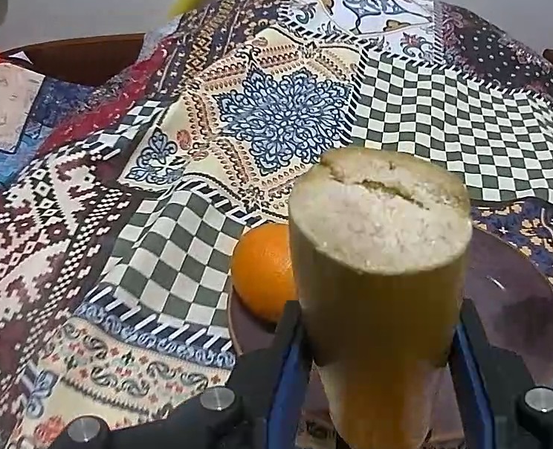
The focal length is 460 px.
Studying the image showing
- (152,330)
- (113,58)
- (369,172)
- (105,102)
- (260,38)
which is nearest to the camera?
(369,172)

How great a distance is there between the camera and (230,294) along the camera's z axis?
259 mm

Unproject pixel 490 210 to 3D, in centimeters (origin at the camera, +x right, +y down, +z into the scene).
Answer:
(16.6, -1.0, 32.9)

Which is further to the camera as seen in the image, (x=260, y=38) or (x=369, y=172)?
(x=260, y=38)

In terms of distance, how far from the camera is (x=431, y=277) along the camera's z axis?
0.075 m

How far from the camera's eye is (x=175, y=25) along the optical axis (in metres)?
0.641

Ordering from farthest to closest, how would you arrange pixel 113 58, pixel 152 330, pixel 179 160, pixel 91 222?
1. pixel 113 58
2. pixel 179 160
3. pixel 91 222
4. pixel 152 330

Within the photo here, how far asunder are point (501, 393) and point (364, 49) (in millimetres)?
444

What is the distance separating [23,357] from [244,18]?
45.5 centimetres

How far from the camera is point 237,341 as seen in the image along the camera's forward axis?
23.2cm

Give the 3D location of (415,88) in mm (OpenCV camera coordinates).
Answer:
(139, -140, 438)

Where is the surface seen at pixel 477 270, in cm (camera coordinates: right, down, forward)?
(12.8, 3.1, 27.3)

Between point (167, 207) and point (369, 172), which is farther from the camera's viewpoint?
point (167, 207)

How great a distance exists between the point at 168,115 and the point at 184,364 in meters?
0.209

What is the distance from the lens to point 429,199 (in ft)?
0.271

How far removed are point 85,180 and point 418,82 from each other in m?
0.334

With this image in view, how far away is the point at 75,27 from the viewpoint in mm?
1330

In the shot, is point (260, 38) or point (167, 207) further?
point (260, 38)

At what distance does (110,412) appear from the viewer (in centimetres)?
20.7

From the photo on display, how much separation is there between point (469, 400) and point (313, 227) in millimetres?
46

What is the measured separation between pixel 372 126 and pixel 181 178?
0.183 m

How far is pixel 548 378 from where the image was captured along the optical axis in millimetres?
187

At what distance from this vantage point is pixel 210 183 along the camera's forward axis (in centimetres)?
32.2
